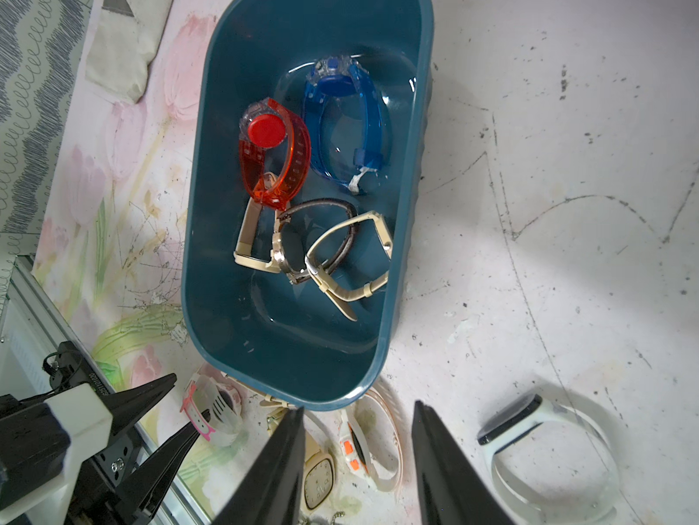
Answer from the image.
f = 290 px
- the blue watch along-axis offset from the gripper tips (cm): 17
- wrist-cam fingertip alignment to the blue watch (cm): left: 1, then up: 10
